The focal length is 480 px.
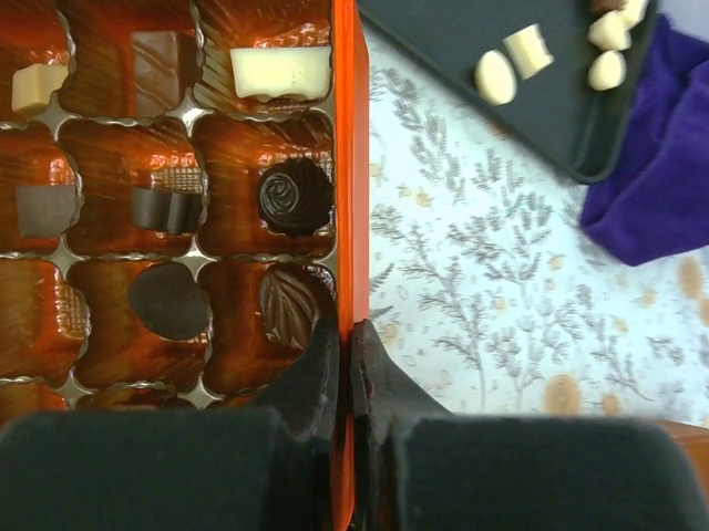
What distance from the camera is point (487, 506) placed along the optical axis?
0.030 metres

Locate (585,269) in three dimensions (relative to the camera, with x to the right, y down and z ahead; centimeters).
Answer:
(19.3, 0.3, 40.0)

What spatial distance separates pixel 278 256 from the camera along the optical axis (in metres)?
0.165

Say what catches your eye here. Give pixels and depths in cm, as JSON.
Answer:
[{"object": "tray", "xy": [542, 111], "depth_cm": 39.2}]

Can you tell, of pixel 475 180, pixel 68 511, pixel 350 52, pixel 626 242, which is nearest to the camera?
pixel 68 511

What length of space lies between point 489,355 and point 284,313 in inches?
8.91

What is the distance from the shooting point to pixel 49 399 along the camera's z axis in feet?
0.539

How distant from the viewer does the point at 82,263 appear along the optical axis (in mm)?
168

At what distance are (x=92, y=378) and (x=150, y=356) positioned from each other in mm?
20

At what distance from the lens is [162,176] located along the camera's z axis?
6.85 inches

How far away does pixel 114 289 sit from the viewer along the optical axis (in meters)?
0.169

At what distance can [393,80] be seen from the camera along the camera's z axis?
1.095 ft

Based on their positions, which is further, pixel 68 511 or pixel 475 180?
pixel 475 180

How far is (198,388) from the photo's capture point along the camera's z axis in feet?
0.534

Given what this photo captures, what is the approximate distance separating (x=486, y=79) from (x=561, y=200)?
119 mm

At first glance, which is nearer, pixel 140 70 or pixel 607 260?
pixel 140 70

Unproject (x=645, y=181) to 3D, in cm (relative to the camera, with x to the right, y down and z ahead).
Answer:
(24.1, -6.9, 39.7)

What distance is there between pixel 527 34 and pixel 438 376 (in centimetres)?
27.2
